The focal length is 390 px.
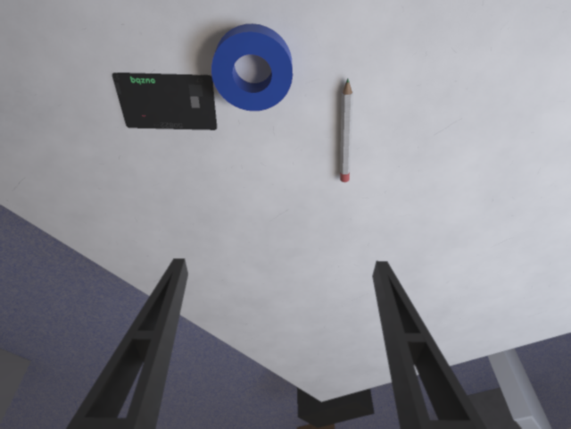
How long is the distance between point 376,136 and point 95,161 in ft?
0.926

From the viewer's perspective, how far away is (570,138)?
15.04 inches

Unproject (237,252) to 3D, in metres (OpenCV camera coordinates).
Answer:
(-0.060, 0.048, 0.494)

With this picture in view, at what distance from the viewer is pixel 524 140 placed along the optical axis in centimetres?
38.4

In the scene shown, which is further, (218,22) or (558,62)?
(558,62)

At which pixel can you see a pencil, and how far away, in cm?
[346,131], 36.4 cm

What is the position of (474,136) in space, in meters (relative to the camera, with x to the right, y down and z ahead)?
(0.184, -0.076, 0.380)

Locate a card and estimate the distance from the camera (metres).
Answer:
(166, 100), 0.351 metres

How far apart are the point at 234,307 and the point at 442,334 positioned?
13.51 inches

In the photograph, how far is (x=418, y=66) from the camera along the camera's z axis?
1.090 ft

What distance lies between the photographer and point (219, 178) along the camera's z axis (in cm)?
41.3

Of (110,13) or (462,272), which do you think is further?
(462,272)

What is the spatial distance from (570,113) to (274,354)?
1.775 feet

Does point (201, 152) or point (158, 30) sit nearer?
point (158, 30)

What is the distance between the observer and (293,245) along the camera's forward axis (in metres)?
0.486

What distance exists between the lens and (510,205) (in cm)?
44.2

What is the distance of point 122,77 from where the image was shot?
0.336 metres

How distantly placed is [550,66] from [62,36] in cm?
40.6

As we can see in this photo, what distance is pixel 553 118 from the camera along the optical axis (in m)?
0.367
